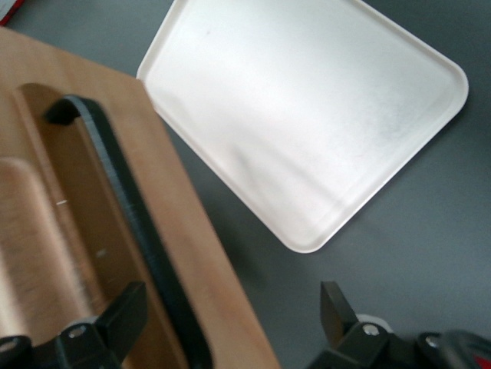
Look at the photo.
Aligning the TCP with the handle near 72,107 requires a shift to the left.
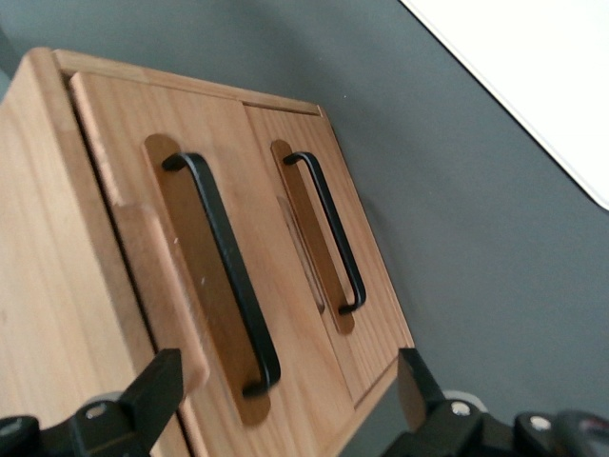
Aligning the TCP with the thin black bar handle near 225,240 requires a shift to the left.
